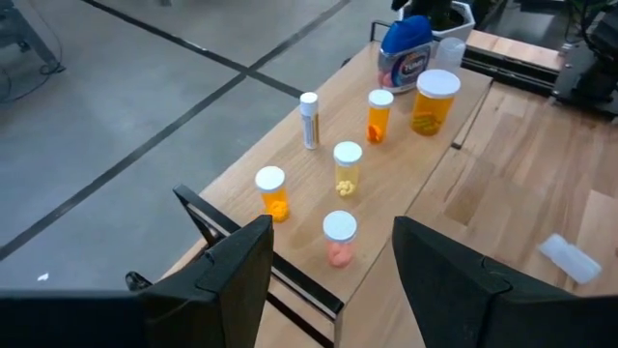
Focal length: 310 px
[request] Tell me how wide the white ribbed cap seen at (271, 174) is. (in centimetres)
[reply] approx. 2.6 cm
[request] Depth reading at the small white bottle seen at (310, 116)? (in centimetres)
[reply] approx. 34.0 cm
